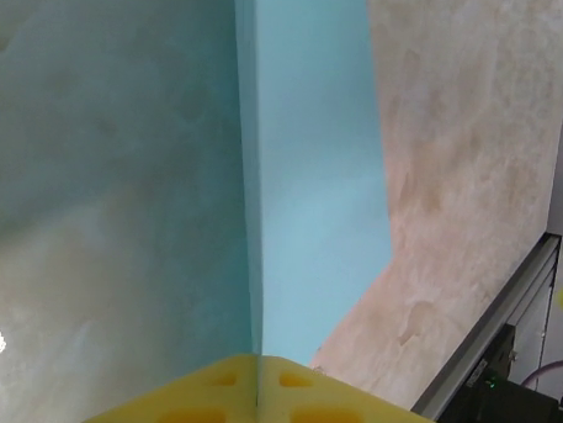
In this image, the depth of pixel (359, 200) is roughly 23.0 centimetres.
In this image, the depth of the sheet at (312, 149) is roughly 19.3 centimetres.
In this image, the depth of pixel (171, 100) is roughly 13.7 centimetres.
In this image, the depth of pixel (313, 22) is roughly 17.7 centimetres.
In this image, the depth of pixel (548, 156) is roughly 52.5 centimetres.
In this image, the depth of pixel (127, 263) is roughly 13.6 centimetres.
